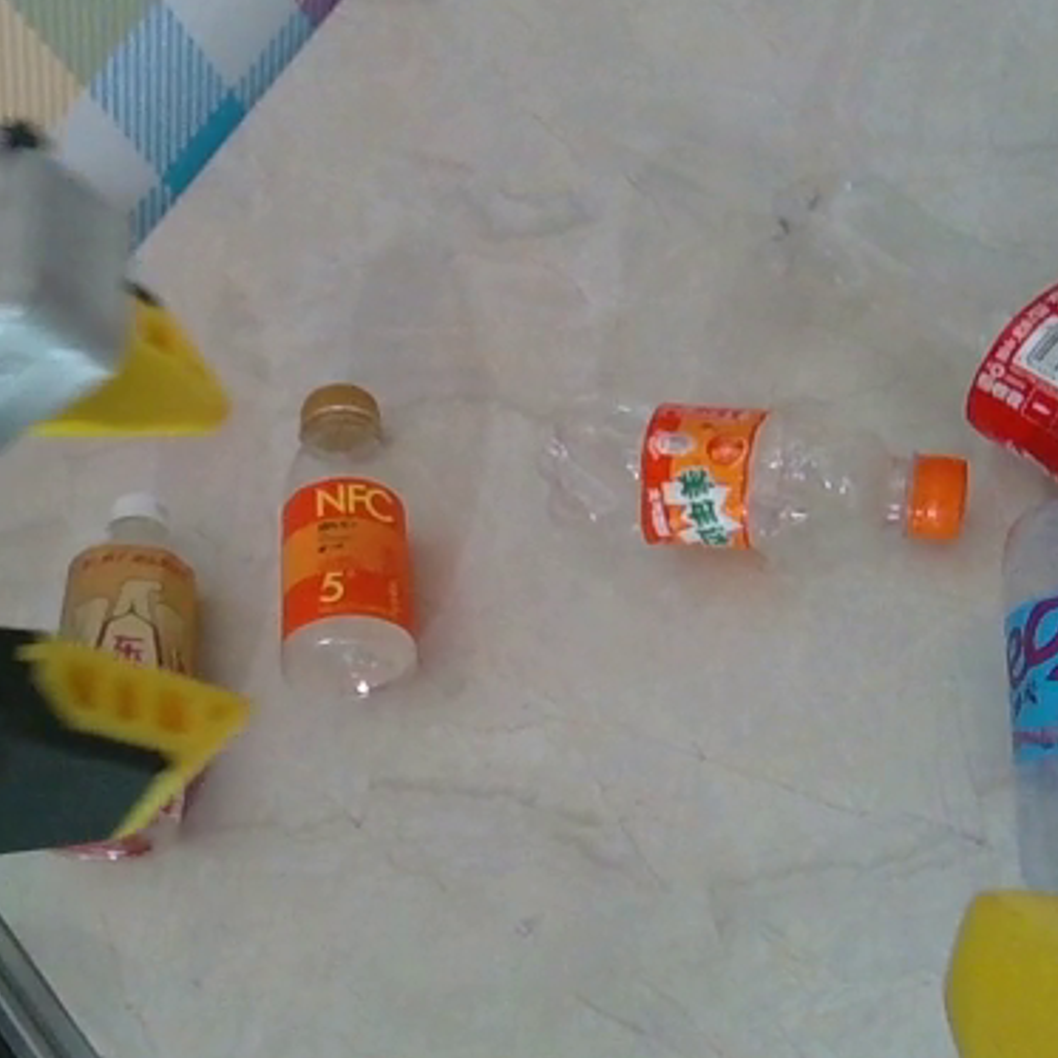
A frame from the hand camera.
Operator: To pick up the orange-capped bottle at pixel (741, 477), how wide is it across?
Robot: Approximately 5.2 cm
Operator: What is the true length of the orange-capped bottle at pixel (741, 477), not its size in pixels?
Robot: Approximately 15.2 cm
Operator: how far away is the aluminium rail from the camera in this shot
Robot: Approximately 52.5 cm
Operator: How far is it from the orange NFC bottle at pixel (344, 563) over to the aluminium rail at pixel (4, 988)?
Robot: Approximately 26.5 cm
